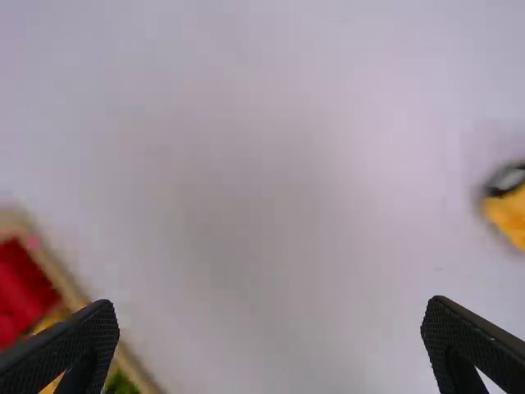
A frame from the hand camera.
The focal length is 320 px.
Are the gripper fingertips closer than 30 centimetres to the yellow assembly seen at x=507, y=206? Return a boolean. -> True
